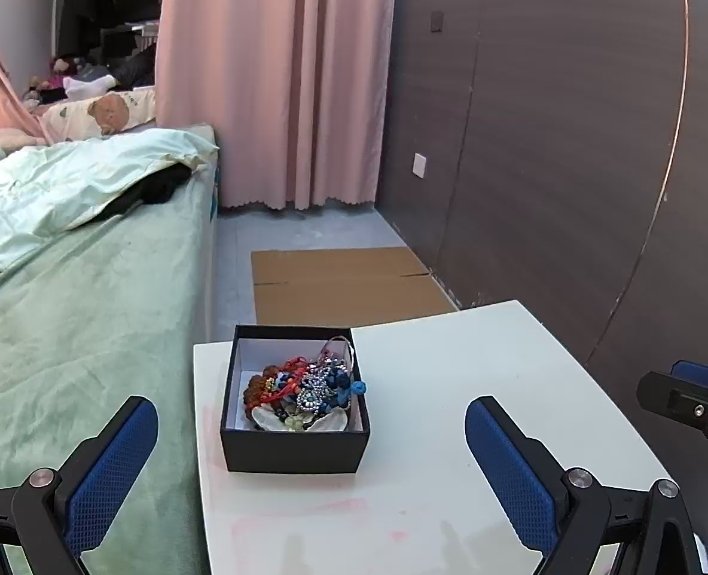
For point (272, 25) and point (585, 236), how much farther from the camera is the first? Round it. 0.5 m
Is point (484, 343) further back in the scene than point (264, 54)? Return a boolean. false
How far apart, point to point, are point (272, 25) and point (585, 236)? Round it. 1.4 m
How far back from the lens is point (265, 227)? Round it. 1.6 m
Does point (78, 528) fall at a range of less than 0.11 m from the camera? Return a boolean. true
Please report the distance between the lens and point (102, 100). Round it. 1.2 m
